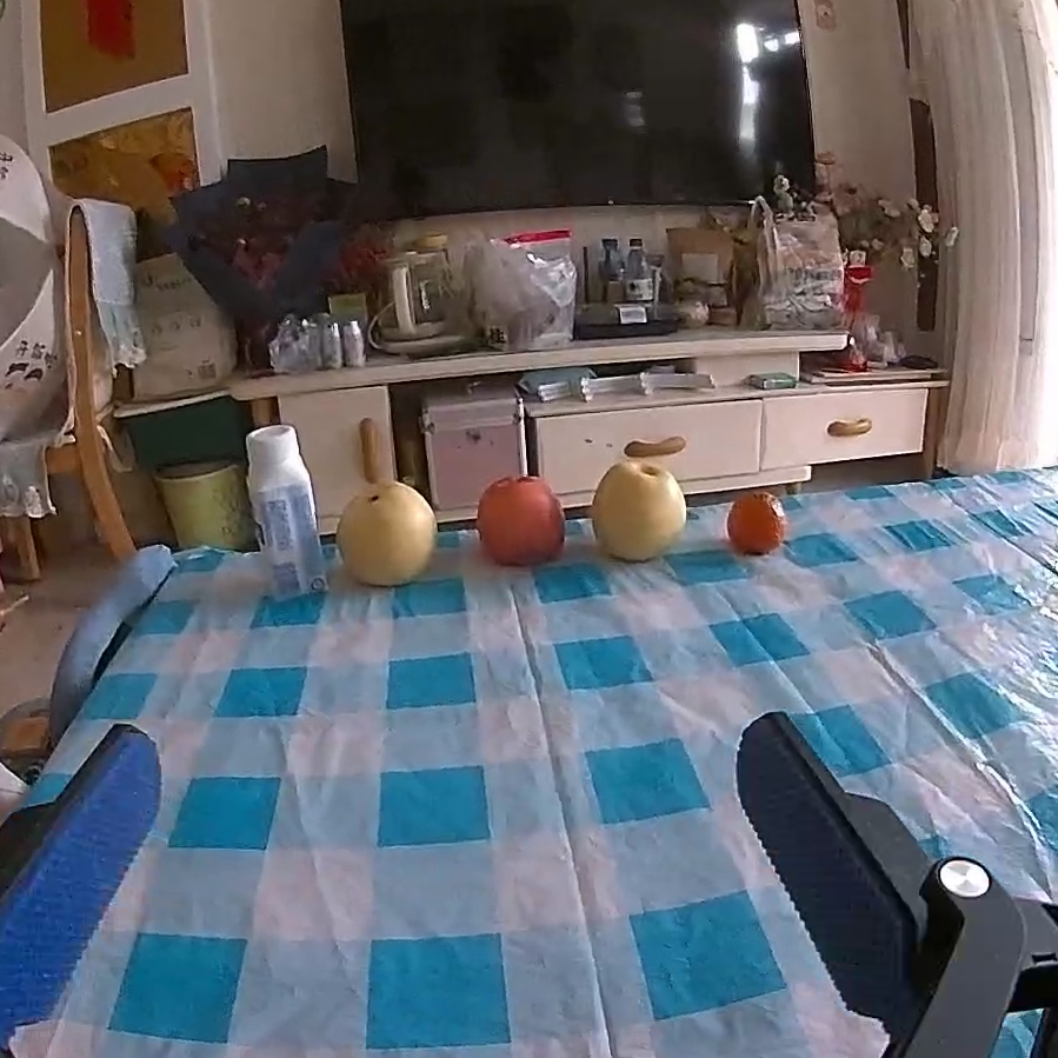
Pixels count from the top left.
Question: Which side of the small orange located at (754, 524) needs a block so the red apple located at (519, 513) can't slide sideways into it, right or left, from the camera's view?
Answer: Left

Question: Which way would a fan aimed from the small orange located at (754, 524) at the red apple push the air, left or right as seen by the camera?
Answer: Left

